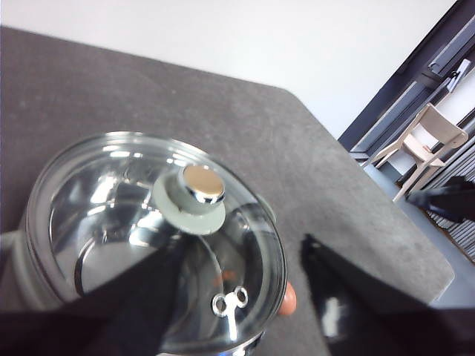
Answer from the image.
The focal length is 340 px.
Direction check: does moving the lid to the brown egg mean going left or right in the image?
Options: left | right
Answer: right
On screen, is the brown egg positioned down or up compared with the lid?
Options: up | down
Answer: down
